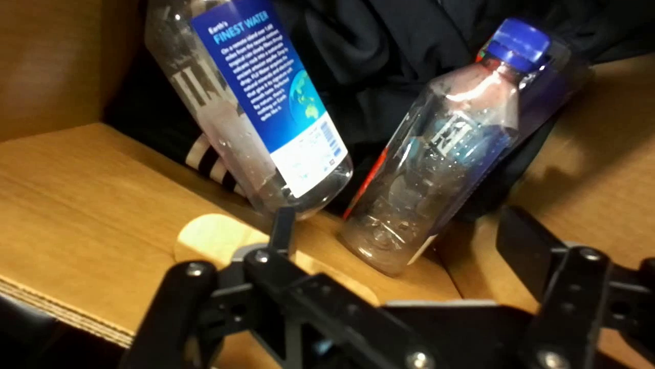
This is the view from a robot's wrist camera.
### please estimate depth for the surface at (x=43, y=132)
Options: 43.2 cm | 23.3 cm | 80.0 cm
23.3 cm

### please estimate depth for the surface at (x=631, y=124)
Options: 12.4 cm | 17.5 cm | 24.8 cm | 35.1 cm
24.8 cm

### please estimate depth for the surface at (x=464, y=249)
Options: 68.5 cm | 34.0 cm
34.0 cm

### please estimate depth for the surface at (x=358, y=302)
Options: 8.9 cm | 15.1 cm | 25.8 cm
8.9 cm

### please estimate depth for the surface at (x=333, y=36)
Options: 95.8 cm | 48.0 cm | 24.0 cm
24.0 cm

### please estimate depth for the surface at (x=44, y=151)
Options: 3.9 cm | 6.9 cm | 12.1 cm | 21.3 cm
21.3 cm

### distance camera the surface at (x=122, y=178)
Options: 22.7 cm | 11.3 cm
22.7 cm

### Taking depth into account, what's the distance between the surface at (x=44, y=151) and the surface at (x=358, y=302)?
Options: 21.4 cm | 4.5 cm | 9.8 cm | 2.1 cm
21.4 cm

